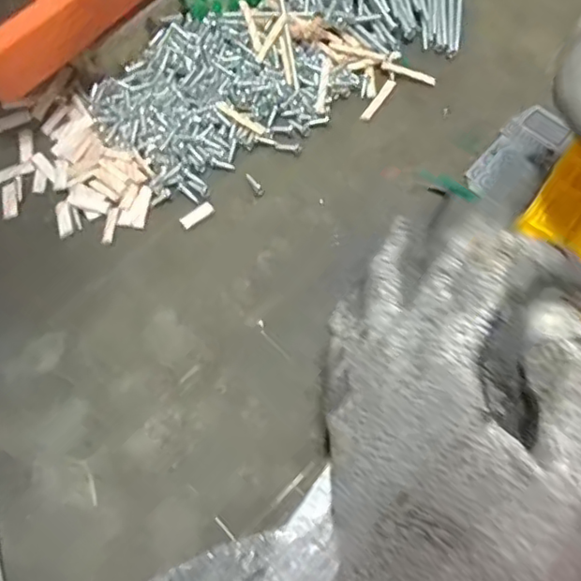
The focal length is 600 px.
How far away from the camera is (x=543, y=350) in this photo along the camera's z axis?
0.175 m

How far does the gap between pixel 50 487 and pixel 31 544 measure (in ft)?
0.071

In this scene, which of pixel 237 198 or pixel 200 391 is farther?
pixel 237 198

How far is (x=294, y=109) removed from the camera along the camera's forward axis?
1.065ft

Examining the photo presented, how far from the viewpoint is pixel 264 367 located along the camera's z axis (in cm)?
27.4

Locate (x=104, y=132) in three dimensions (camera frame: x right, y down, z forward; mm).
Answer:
(-101, -86, 318)

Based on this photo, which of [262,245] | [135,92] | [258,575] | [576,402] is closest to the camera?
[576,402]

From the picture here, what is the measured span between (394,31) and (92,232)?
0.686 ft

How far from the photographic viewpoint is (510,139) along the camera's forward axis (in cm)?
31.8

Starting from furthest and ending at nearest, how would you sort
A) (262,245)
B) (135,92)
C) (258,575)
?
(135,92)
(262,245)
(258,575)

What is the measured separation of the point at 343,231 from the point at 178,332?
0.095 metres

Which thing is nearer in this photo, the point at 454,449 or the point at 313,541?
the point at 454,449

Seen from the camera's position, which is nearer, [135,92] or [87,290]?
[87,290]

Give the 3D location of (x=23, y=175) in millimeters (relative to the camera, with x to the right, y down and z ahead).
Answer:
(-143, -62, 313)

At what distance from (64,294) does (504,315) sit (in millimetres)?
205

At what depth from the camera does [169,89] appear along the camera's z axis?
330 millimetres

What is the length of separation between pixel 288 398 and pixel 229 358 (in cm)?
3.3

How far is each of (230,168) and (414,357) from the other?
172 mm

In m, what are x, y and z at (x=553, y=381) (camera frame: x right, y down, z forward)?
(0.073, 0.025, 0.169)

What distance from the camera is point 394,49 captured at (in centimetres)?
34.1

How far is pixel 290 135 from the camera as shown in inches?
12.65

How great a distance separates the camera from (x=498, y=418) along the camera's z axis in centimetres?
16.7

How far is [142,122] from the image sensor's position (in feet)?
1.048
